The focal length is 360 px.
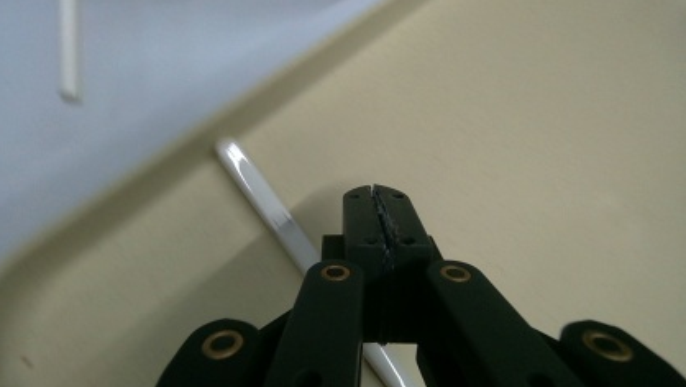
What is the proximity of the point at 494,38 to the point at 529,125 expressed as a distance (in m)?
0.05

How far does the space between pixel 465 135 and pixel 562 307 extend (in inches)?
2.85

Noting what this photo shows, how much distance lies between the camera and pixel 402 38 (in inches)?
6.06

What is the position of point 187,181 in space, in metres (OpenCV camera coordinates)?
(-0.048, -0.004, 0.109)

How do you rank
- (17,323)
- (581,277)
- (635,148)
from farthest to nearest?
(635,148) → (581,277) → (17,323)

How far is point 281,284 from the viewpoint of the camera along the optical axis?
107 mm

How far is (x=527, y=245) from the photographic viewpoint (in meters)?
0.13

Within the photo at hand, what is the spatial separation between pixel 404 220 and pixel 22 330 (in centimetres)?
9.7

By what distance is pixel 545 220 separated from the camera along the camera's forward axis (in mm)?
138

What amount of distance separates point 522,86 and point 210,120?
5.32 inches

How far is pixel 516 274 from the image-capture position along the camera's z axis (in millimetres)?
126

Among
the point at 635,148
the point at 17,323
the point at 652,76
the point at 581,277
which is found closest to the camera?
the point at 17,323

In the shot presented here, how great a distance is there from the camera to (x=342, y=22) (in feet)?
0.50

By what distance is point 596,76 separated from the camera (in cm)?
17.6

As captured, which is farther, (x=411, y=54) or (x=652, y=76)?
(x=652, y=76)

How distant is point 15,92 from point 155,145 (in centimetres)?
4.6

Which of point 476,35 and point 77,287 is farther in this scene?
point 476,35

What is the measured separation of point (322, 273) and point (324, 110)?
0.08 meters

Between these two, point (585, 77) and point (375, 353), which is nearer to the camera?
point (375, 353)

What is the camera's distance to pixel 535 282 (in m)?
0.13

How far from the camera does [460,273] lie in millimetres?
70

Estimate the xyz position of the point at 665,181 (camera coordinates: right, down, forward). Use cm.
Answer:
(14.6, -0.6, 16.1)

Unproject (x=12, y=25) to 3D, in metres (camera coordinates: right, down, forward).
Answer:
(-0.113, -0.057, 0.119)
